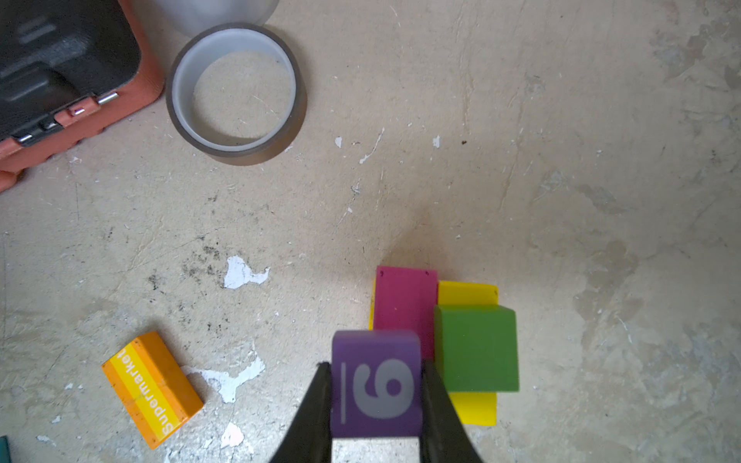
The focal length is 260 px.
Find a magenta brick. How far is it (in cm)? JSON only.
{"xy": [405, 309], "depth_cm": 12.2}
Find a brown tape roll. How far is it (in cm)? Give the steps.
Pixel: (257, 154)
Opposite edges: (212, 28), (259, 162)
Span in the image = √((259 − 212)² + (162 − 28)²) = 142 px
Physical span ≈ 9.3 cm
Distance = focal length × physical span / span in the image = 260 × 9.3 / 142 = 17.0 cm
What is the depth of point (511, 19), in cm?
20.3
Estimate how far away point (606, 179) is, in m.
0.19
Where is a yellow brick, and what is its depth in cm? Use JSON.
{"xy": [467, 293], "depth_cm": 12.2}
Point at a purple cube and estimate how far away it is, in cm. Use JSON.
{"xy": [377, 390], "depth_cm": 8.4}
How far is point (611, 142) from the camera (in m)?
0.19
